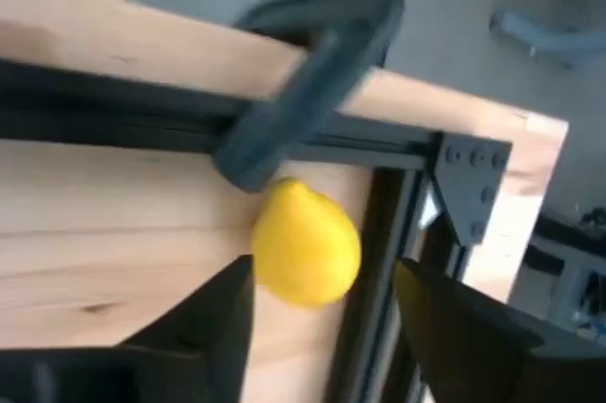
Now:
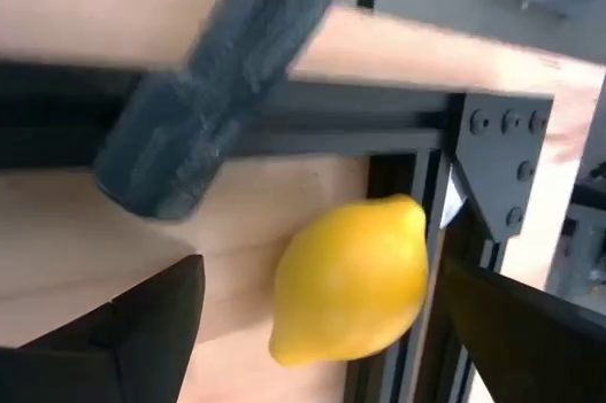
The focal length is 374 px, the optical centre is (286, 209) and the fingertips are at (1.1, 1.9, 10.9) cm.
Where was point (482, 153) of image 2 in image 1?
[454, 177]
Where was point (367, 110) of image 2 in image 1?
[374, 137]
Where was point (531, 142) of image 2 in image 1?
[493, 174]
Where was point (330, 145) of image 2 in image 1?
[348, 157]
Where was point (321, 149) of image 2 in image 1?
[342, 160]
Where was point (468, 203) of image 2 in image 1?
[443, 213]
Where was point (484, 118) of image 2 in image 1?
[457, 152]
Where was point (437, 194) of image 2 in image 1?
[418, 202]
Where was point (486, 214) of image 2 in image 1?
[455, 223]
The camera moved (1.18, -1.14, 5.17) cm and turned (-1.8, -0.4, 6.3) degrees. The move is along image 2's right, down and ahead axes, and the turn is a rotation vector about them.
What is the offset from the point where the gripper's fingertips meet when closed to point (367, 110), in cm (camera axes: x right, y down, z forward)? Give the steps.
Match in image 1: (374, 137)
Lens distortion: small
With the camera's turn undone = (374, 137) rotated by (1.8, 0.4, -6.3) degrees = (368, 115)
Shift in y = 115 - 110 = 5 px, too small to triangulate
Depth by eye ~ 10.5 cm
Right of the camera = (x - centre x) * depth / focal length = (367 - 286) * 10.5 / 374 = 2.3 cm
Down from the camera = (y - centre y) * depth / focal length = (110 - 209) * 10.5 / 374 = -2.8 cm
Offset = (right, down, depth) - fingertips = (2.3, -2.8, 10.5) - (1.1, 1.9, 10.9) = (1.2, -4.7, -0.4) cm
Between the fingers? no
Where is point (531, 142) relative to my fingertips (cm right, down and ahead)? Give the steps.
Match in image 1: (493, 174)
Lens distortion: small
With the camera's turn undone = (493, 174) rotated by (1.8, 0.4, -6.3) degrees = (492, 139)
Shift in x = 492 - 531 = -39 px
Pixels from centre = 492 - 286 = 206 px
Depth = (focal length * move right - pixels from centre * move ahead) / shift = (374 * 1.18 - 206 * 5.17) / (-39) = (441.32 - 1065.02) / (-39) = -623.7 / (-39) = 16.0 cm
Right of the camera ~ 10.6 cm
Down from the camera ~ -2.9 cm
Offset = (right, down, depth) - fingertips = (10.6, -2.9, 16.0) - (1.1, 1.9, 10.9) = (9.5, -4.8, 5.1) cm
Between the fingers? no
